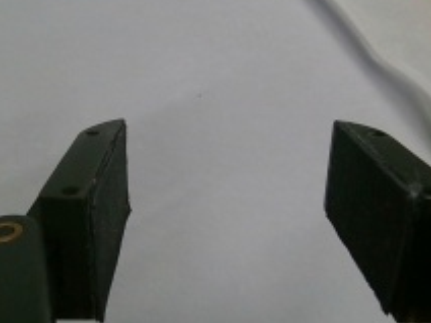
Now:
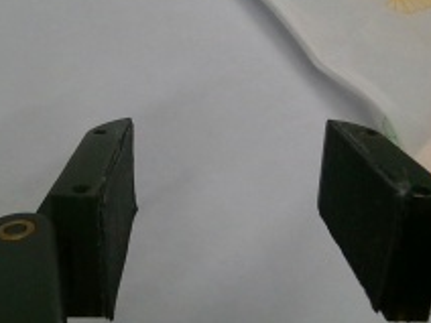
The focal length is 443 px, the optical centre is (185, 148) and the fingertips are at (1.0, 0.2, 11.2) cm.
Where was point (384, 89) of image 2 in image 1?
out of view
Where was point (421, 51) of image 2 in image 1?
out of view
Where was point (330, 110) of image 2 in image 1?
[383, 99]
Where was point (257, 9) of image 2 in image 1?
[321, 8]
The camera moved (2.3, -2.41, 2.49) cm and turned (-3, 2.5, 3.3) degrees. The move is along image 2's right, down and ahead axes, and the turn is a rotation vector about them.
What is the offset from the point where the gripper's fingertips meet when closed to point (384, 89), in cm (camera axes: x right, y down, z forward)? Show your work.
In image 1: out of view, so can't triangulate
Depth by eye ≈ 19.6 cm
Right of the camera = (x − centre x) × depth ÷ focal length = (384 − 185) × 19.6 ÷ 443 = 8.8 cm
Down from the camera = (y − centre y) × depth ÷ focal length = (89 − 148) × 19.6 ÷ 443 = -2.6 cm
Offset = (right, down, depth) − fingertips = (8.8, -2.6, 19.6) − (1.0, 0.2, 11.2) = (7.8, -2.8, 8.4) cm
Would closing now pinch that exact spot? no
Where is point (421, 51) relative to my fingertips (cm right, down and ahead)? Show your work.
In image 1: out of view, so can't triangulate
Depth by eye ≈ 20.9 cm
Right of the camera ≈ 11.3 cm
Down from the camera ≈ -4.6 cm
Offset = (right, down, depth) − fingertips = (11.3, -4.6, 20.9) − (1.0, 0.2, 11.2) = (10.3, -4.8, 9.7) cm
Would closing now pinch that exact spot? no
